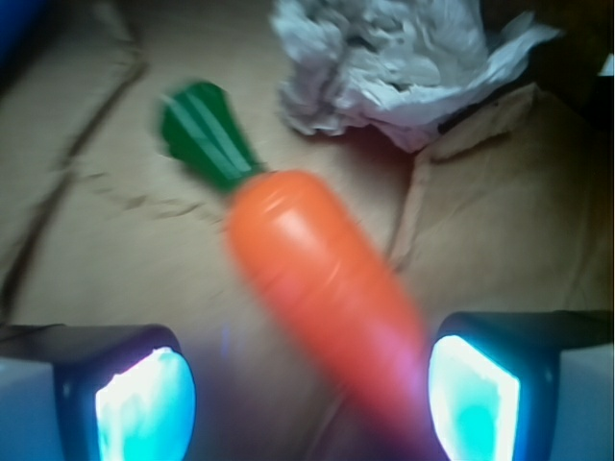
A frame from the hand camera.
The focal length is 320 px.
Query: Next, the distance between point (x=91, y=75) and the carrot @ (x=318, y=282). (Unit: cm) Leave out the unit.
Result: 10.3
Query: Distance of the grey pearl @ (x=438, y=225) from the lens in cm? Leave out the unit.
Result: Not in the image.
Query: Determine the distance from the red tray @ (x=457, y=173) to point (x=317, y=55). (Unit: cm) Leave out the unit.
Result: Not found.
